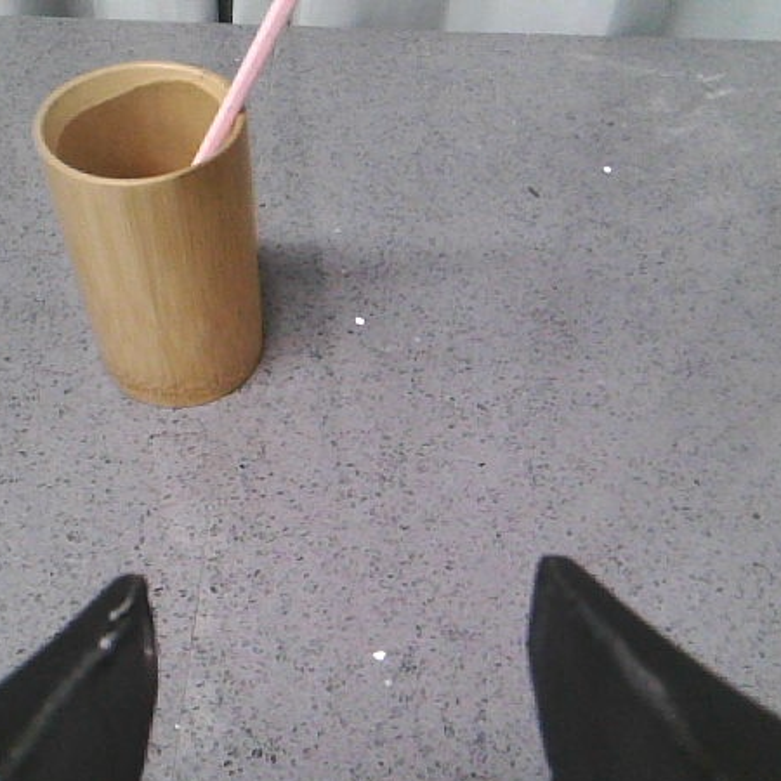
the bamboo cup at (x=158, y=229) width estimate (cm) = 7.5
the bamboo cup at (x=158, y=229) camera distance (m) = 0.316
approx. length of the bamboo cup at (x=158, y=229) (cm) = 14.7
